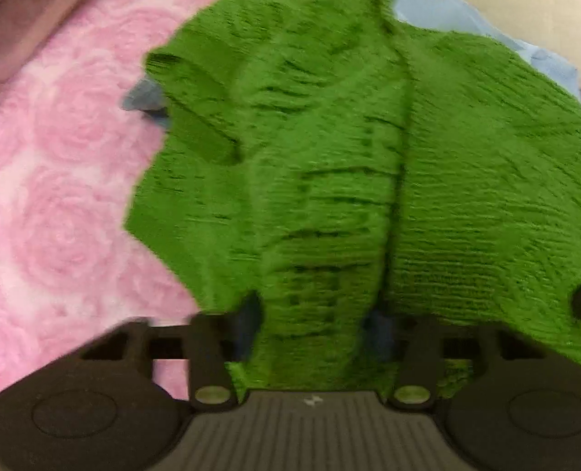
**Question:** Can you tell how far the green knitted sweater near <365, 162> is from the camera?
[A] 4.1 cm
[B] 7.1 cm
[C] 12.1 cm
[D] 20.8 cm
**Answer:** C

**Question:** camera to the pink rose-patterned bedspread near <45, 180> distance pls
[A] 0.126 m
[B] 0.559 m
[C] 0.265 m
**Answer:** C

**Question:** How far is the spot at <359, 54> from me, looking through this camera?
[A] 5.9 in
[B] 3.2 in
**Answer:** A

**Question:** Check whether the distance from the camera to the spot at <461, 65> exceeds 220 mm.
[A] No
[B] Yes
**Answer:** A

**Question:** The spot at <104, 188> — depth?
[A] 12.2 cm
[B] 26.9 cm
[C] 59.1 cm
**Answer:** B

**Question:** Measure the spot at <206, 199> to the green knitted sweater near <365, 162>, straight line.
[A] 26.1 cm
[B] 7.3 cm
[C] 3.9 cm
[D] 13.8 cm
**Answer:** D

